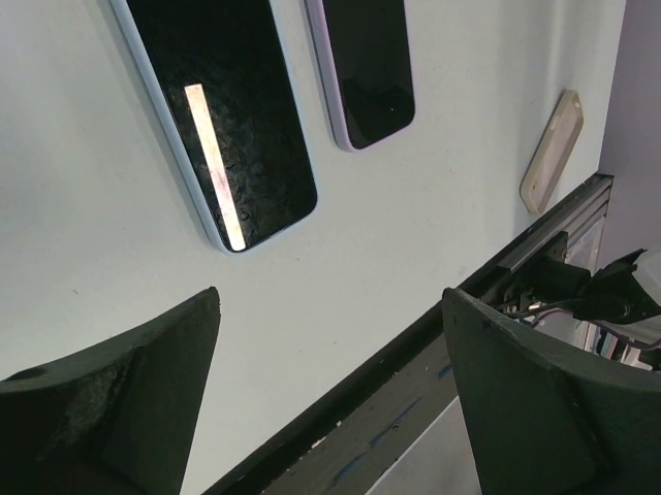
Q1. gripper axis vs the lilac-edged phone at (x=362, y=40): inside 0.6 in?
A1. no

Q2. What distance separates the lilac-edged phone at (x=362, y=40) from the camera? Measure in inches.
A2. 9.8 in

